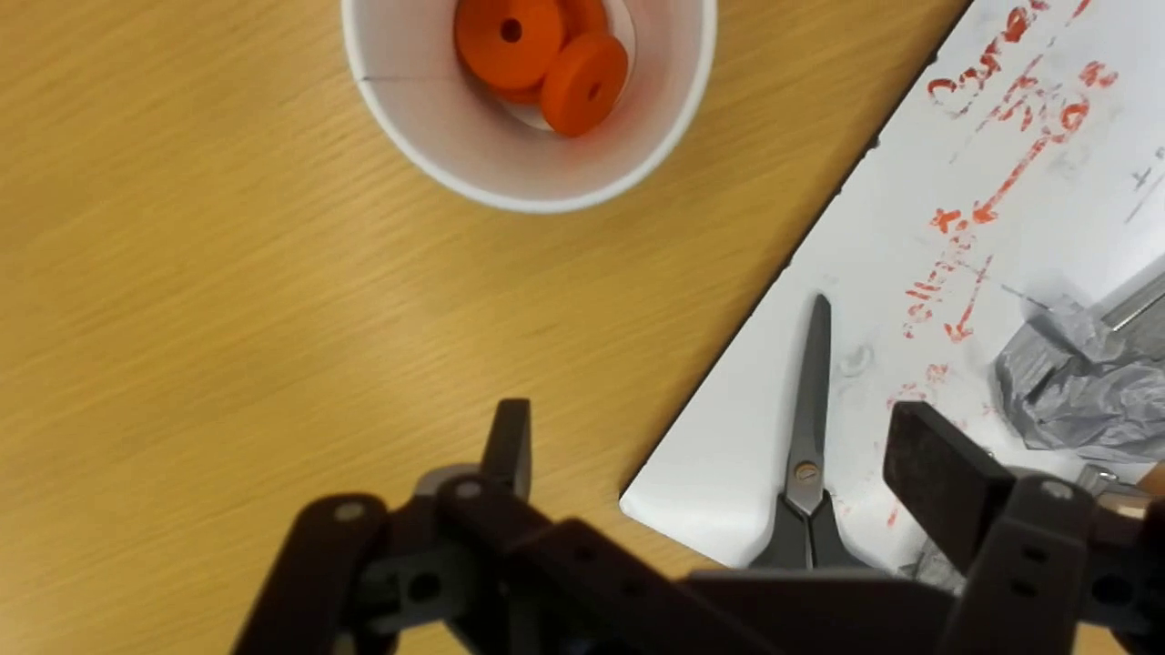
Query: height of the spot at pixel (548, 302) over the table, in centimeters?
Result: Its height is 0.0 cm.
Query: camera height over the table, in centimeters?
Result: The camera is at 28.1 cm.
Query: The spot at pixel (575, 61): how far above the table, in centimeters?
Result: It's 3.0 cm up.
